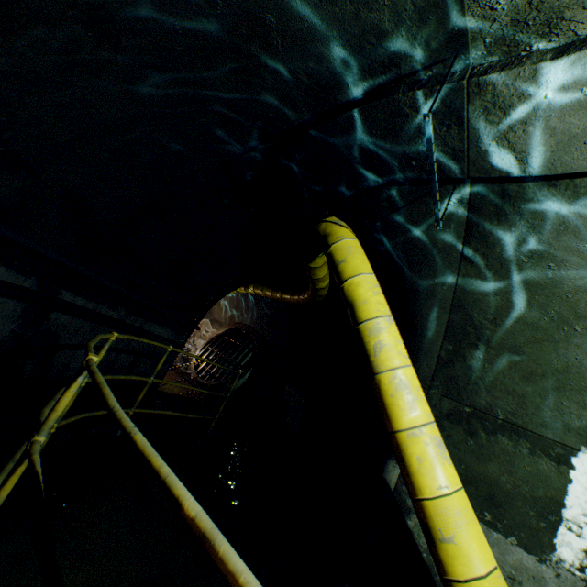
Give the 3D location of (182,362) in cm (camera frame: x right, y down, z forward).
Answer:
(-482, 302, 1280)

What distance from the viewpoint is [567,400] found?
2.68 meters

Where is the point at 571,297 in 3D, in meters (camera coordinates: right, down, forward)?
(2.43, 0.04, 2.56)

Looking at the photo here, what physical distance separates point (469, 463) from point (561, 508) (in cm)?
71

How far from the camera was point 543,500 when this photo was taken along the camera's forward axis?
2619 millimetres

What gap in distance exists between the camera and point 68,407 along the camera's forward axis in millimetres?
2820

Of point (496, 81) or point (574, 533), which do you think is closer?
point (496, 81)

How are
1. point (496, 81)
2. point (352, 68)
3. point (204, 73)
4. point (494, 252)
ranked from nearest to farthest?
point (496, 81), point (352, 68), point (204, 73), point (494, 252)

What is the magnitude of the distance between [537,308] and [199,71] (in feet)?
11.9

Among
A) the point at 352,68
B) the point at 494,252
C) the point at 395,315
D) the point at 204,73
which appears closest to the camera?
the point at 352,68

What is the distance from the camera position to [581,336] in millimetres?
2584

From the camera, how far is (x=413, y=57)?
1.91m

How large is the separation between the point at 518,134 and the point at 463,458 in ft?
9.83

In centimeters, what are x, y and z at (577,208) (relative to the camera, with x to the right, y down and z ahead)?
(217, -65, 225)

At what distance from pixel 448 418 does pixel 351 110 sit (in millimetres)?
3242

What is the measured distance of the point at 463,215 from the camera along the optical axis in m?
2.81

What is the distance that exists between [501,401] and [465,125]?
104 inches

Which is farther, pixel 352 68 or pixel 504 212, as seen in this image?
pixel 504 212

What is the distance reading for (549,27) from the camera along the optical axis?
1514 mm

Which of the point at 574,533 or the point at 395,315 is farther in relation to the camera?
the point at 395,315

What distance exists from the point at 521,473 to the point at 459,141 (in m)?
3.03

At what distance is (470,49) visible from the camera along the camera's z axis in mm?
1742

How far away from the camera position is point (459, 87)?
1.87 metres
